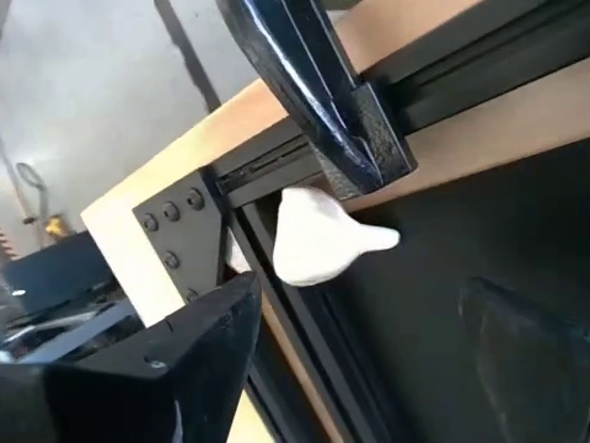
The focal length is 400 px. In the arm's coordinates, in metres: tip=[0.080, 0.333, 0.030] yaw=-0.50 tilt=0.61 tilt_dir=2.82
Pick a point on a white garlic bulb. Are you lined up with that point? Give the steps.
White garlic bulb: pixel (317, 236)
Where the gripper would land if lowered straight down: (419, 237)
Error right in the picture: about -0.026 m
Error up in the picture: about 0.004 m
Picture right, in the arm's axes = (cos(yaw), sin(yaw)) = (cos(-0.50), sin(-0.50)) = (0.878, -0.479)
Picture up, in the arm's axes = (-sin(yaw), cos(yaw)) = (0.479, 0.878)
Move = error right * picture right + error up * picture up = -0.026 * (0.878, -0.479) + 0.004 * (0.479, 0.878) = (-0.021, 0.016) m
Goal = tip + move = (0.080, 0.333) + (-0.021, 0.016) = (0.059, 0.349) m
Distance to move = sqrt((-0.021)^2 + 0.016^2) = 0.026 m
Lined up (within 0.02 m)? 0.026 >= 0.02, so no
